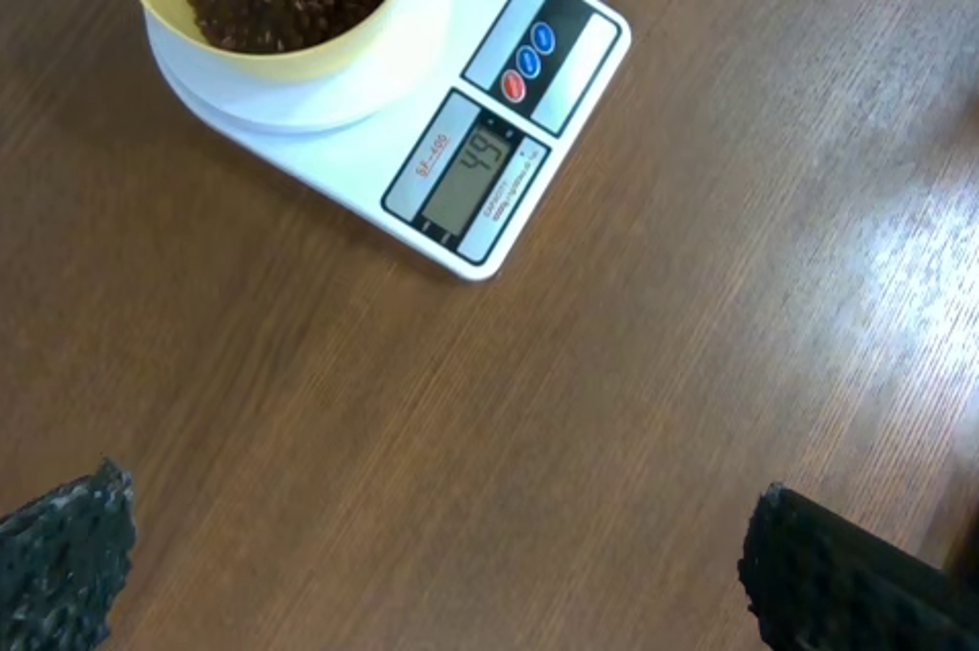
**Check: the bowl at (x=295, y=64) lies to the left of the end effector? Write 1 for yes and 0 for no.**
1

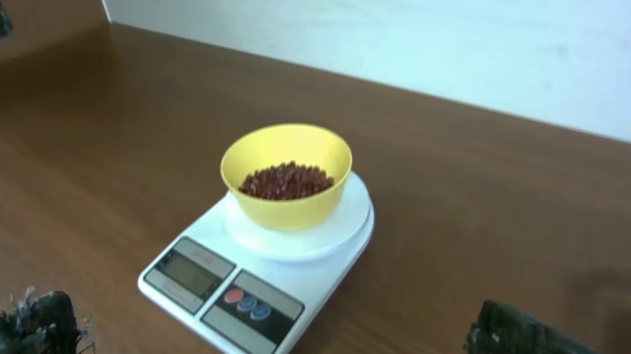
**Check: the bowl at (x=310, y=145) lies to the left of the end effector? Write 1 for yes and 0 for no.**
0

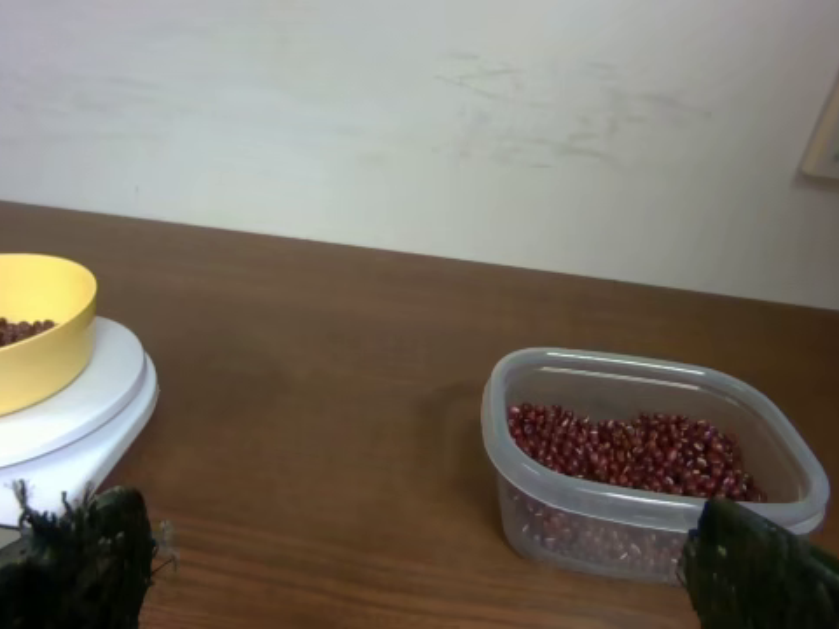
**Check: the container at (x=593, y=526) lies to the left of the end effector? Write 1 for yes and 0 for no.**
0

